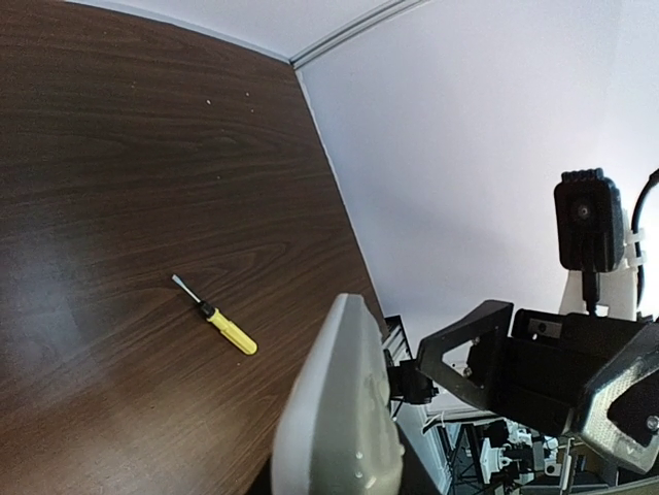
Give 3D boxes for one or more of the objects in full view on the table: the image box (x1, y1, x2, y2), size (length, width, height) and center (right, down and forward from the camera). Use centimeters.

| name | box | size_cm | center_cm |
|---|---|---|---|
| yellow screwdriver | [172, 274, 257, 355] | [13.7, 2.0, 1.6] | [-14.0, 8.6, 40.5] |

